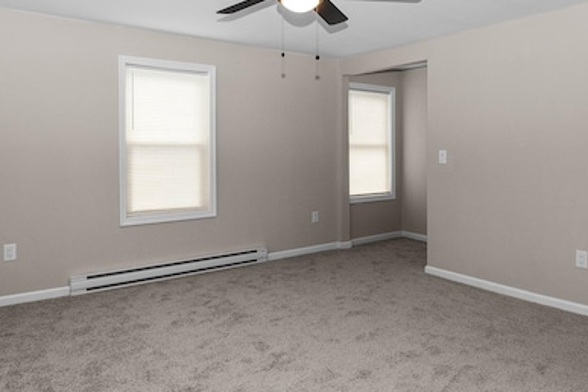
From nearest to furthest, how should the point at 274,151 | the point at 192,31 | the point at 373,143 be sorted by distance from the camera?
1. the point at 192,31
2. the point at 274,151
3. the point at 373,143

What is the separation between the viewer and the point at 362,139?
6.33m

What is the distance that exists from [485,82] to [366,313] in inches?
87.8

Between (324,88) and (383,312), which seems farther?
(324,88)

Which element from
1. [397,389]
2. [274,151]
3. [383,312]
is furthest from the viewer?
[274,151]

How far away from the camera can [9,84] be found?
3.91 meters

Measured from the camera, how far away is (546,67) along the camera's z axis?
12.1 feet

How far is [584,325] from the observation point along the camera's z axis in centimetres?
339

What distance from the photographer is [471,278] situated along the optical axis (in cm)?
442

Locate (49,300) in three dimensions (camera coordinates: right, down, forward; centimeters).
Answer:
(-197, 82, 419)

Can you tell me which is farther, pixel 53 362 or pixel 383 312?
pixel 383 312

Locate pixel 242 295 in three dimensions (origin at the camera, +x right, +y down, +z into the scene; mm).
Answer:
(-421, 816, 4217)

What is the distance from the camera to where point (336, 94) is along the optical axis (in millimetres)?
5761

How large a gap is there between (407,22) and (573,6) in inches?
49.6

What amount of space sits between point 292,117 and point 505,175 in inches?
94.5

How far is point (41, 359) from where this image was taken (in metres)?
3.06

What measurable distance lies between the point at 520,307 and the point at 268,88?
3.23 meters

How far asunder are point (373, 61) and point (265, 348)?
338cm

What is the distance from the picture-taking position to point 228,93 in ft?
16.4

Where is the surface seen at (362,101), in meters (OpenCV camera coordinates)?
(0.90, -1.25, 6.27)

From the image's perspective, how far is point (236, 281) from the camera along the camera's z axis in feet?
15.2

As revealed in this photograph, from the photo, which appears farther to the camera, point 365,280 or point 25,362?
point 365,280

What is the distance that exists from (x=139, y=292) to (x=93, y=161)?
119cm
